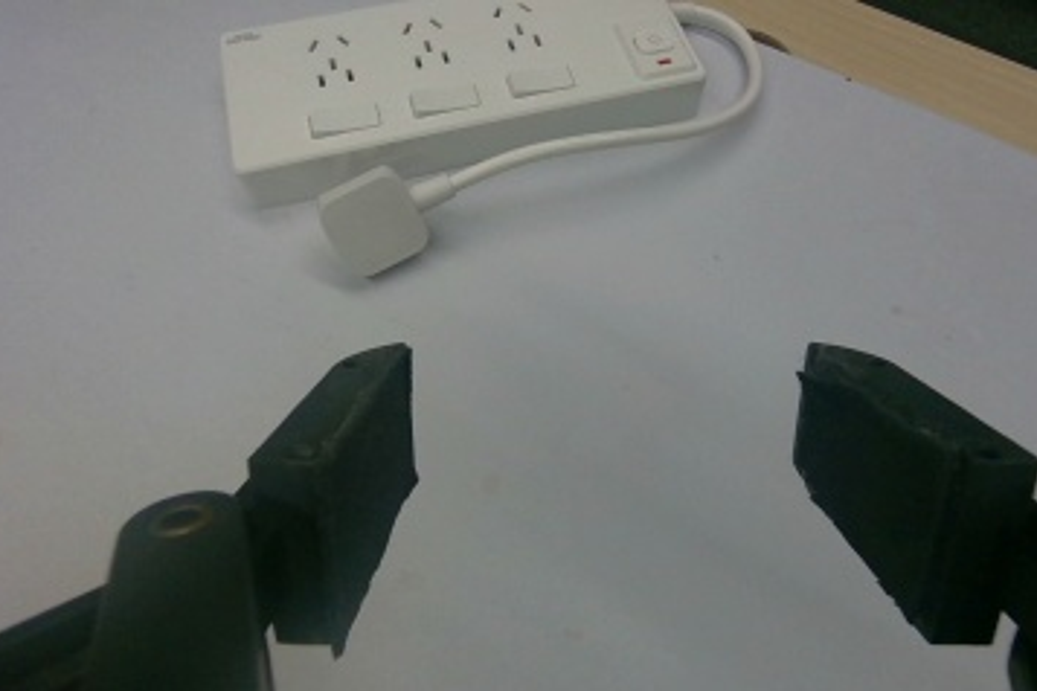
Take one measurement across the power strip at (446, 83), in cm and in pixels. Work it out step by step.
Physical size ≈ 20.7 cm
Opposite edges: (232, 122), (683, 40)
Size in the image = sqrt((683 - 232)^2 + (122 - 40)^2) = 458 px
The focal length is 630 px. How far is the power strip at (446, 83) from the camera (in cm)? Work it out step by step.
Distance = focal length * physical size / size in the image = 630 * 20.7 / 458 = 28.5 cm
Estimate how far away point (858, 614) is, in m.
0.216
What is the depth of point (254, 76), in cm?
28.2
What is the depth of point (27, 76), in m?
0.312
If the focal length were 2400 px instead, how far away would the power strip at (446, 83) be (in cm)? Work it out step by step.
Distance = focal length * physical size / size in the image = 2400 * 20.7 / 458 = 108.5 cm
